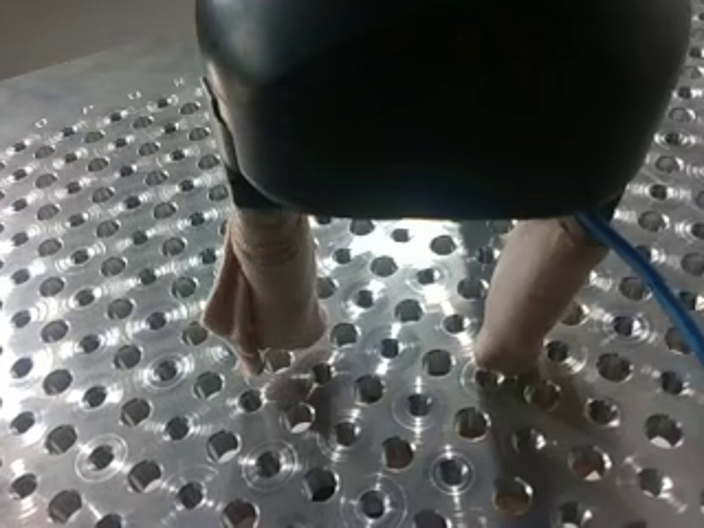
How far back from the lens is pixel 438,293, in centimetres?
19 centimetres.
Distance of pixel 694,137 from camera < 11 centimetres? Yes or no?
No.
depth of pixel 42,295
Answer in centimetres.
22 centimetres.
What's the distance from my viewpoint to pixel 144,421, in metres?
0.18 metres.
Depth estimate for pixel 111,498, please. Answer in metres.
0.16 metres.
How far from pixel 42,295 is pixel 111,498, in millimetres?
81 millimetres.
